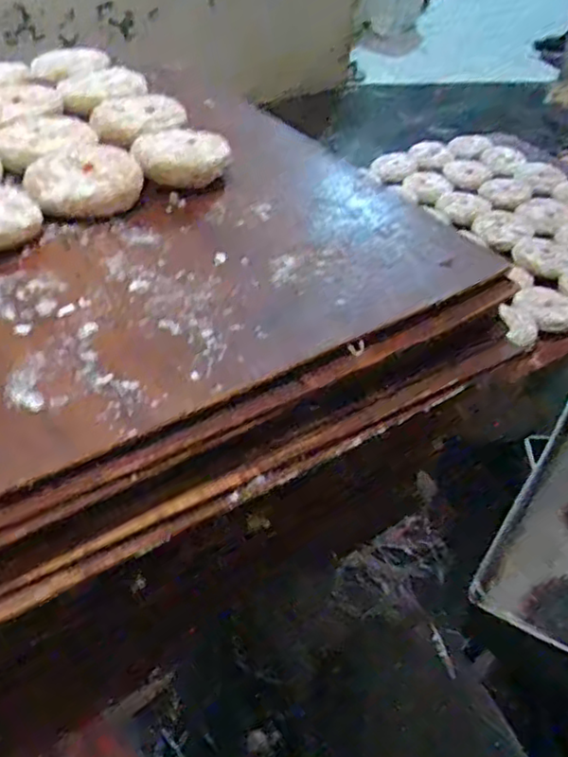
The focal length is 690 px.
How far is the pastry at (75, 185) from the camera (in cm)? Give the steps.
Edges: (21, 184), (144, 177)
Actual size ≈ 10.3 cm
Apparent size = sqrt((144 - 21)^2 + (184 - 177)^2) = 123 px
Depth = focal length * actual size / apparent size = 690 * 10.3 / 123 = 57.8 cm
